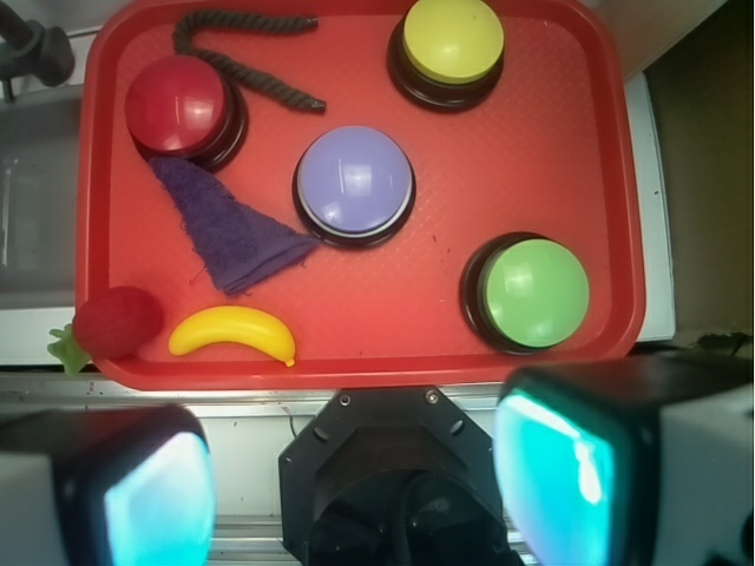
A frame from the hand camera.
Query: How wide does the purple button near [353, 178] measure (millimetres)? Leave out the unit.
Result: 79
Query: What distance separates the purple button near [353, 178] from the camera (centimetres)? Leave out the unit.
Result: 25.0
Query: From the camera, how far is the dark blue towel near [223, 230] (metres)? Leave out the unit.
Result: 0.267
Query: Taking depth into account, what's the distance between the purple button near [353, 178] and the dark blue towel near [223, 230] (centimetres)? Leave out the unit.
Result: 9.6
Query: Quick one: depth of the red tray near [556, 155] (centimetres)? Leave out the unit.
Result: 29.4
